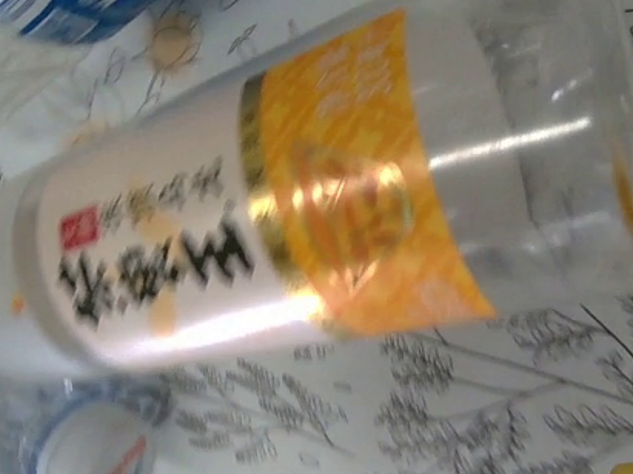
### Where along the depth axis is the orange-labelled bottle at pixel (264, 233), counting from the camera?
Roughly 9.3cm

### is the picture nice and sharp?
no, it's pretty blurry, and there are bright reflections too.

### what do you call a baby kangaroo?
a joey

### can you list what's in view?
a labelled bottle, some blue and white items, a patterned surface

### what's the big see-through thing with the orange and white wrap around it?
it's a clear plastic bottle with a label on it.

